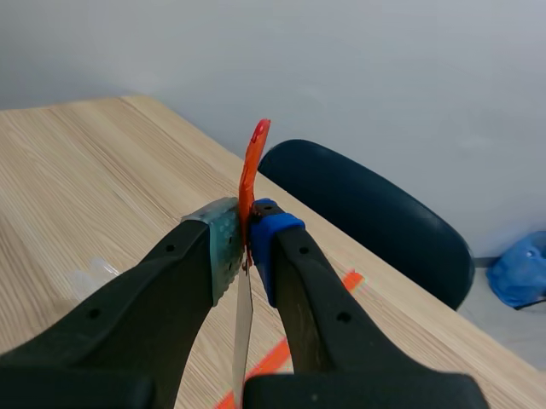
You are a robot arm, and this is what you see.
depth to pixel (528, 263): 1530 mm
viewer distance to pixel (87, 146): 589 mm
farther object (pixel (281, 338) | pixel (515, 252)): pixel (515, 252)
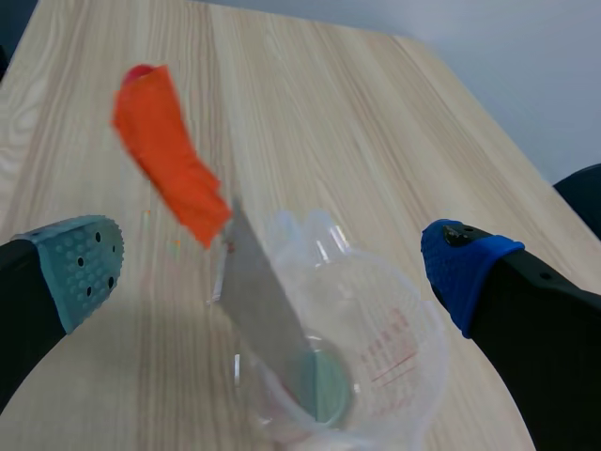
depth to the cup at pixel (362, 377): 238 mm
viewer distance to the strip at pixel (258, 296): 141 mm
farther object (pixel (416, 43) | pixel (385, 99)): pixel (416, 43)
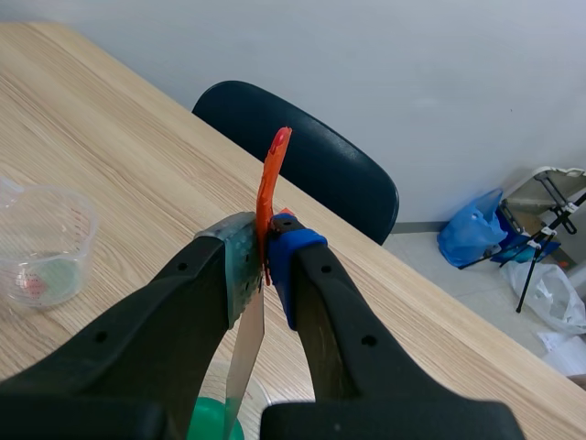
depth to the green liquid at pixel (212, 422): 289 mm
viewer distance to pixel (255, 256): 122 mm
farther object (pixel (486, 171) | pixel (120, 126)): pixel (486, 171)
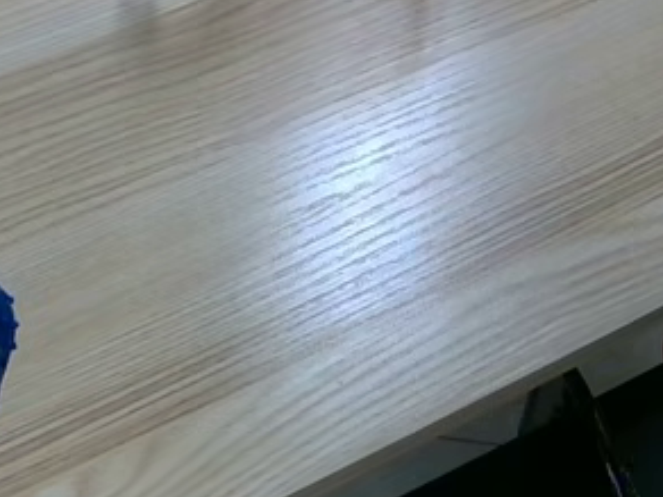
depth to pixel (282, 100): 337 mm
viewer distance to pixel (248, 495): 259 mm
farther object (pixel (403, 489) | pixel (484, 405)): pixel (403, 489)
